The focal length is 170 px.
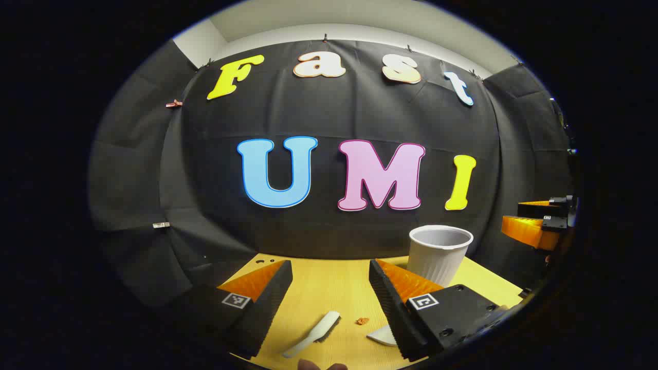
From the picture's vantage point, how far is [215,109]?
0.550m

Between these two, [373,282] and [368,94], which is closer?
[373,282]

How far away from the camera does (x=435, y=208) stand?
627 millimetres

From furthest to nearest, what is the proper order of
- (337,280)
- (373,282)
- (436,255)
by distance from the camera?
(337,280)
(436,255)
(373,282)

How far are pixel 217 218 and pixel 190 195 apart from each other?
0.189 m

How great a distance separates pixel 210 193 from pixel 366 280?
78.1 cm

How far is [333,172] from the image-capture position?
60.8cm

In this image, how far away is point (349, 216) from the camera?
640mm

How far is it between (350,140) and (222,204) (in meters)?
0.625

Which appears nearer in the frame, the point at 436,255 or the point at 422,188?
the point at 436,255

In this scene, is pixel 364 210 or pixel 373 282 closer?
pixel 373 282

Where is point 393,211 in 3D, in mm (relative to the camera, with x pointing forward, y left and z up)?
(635, -269, -111)

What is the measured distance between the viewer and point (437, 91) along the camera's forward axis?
1.707 ft

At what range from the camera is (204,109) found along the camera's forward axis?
54.7 cm

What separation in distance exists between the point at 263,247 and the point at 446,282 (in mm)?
757

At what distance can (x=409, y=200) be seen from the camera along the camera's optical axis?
2.040 ft

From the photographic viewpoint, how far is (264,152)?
0.583m

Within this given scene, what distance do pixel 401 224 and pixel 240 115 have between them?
34.27 inches

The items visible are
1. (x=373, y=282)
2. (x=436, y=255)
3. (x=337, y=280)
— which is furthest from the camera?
(x=337, y=280)

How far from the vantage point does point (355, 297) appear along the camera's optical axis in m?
0.427

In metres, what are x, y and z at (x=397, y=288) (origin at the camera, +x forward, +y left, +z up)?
(0.089, -0.049, -0.081)

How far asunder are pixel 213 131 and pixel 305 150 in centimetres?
44.9

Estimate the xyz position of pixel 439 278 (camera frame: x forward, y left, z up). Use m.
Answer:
(0.341, -0.336, -0.311)
